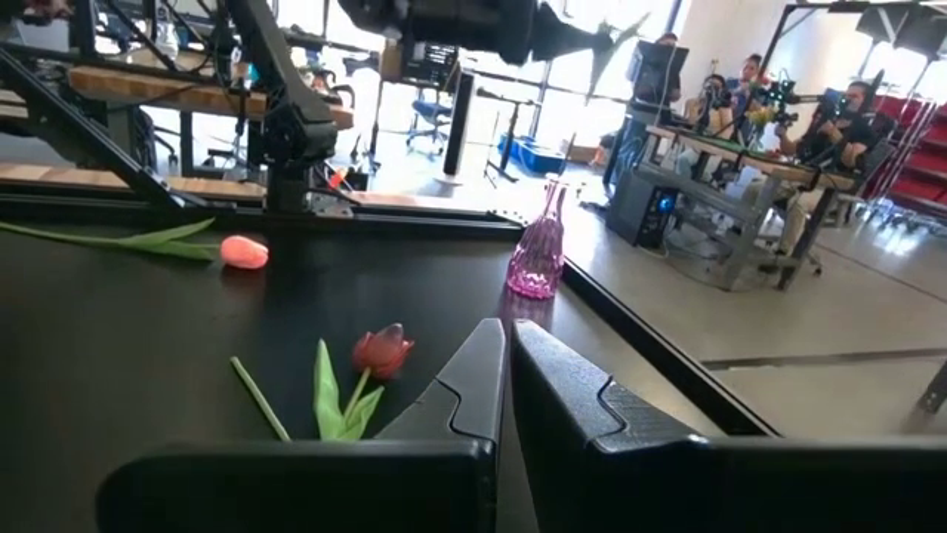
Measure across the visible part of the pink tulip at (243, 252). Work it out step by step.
Physical span ≈ 4.6 cm
Edges: (221, 252), (267, 252)
Apparent span = 267 - 221 = 46 px
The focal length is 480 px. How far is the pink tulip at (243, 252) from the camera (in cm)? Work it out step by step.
Distance = focal length * physical span / apparent span = 480 * 4.6 / 46 = 48.0 cm
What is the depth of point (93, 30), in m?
1.432
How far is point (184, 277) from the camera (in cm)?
47.8
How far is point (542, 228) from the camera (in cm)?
58.2
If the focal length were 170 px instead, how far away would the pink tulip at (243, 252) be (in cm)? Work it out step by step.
Distance = focal length * physical span / apparent span = 170 * 4.6 / 46 = 17.0 cm
